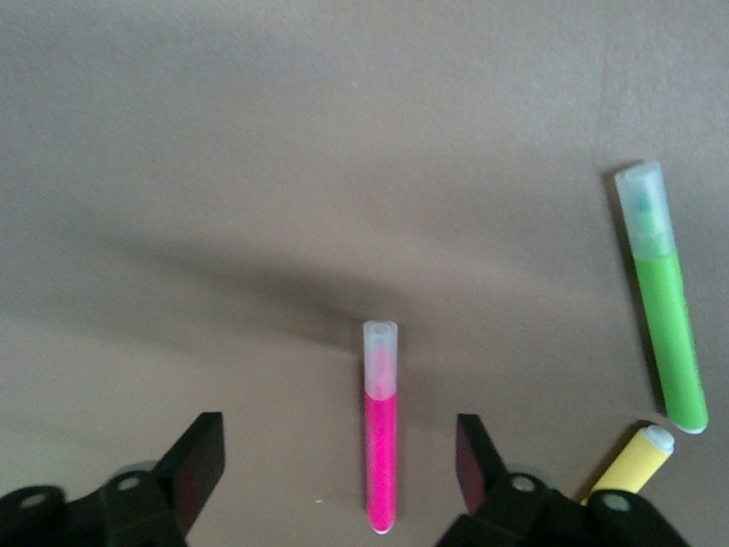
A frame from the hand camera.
- the pink marker at (381, 455) left/right from fingers: right by 1.7 cm
- required vertical TCP shift to the pink marker at (381, 455), wrist frame: down by 3.4 cm
- the pink marker at (381, 455) depth (from camera): 22.6 cm
